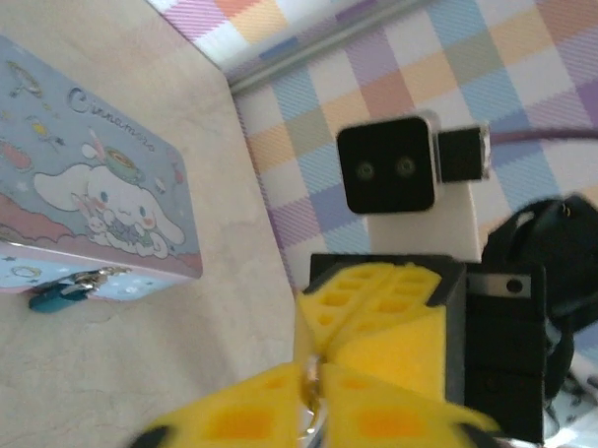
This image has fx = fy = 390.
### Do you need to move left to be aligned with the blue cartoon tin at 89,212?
yep

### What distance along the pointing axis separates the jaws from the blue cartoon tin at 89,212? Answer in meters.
about 0.150 metres

